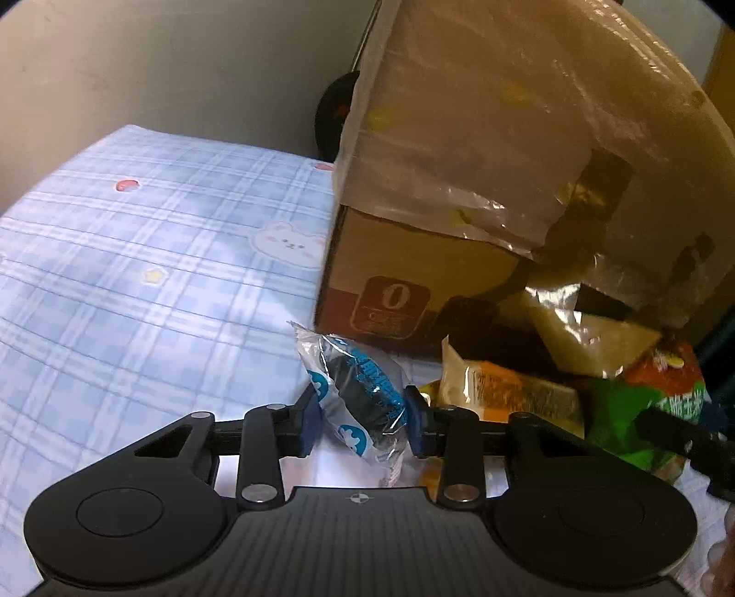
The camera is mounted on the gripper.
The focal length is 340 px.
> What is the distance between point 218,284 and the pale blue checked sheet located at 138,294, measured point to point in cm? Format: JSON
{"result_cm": 5.6}
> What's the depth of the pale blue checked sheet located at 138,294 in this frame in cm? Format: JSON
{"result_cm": 18.7}
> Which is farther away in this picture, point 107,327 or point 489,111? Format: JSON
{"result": "point 107,327"}
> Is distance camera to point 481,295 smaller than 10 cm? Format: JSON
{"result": false}
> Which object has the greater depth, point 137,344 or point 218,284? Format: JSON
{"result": "point 218,284"}
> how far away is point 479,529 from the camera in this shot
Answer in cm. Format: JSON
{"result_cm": 4.8}
